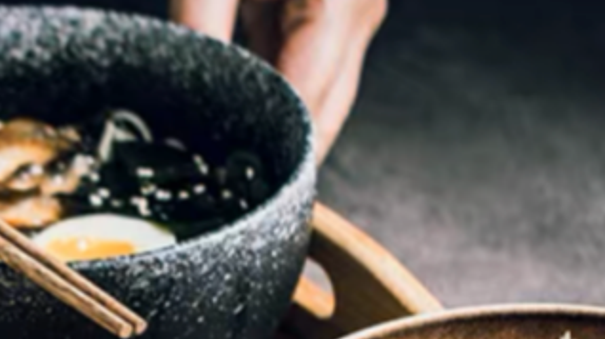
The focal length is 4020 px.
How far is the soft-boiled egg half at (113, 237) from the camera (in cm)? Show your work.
Opposite edges: (38, 246), (165, 228)
Physical span ≈ 3.9 cm
Apparent span = √((165 - 38)² + (246 - 228)²) = 128 px
Distance = focal length · physical span / apparent span = 4020 · 3.9 / 128 = 122.5 cm
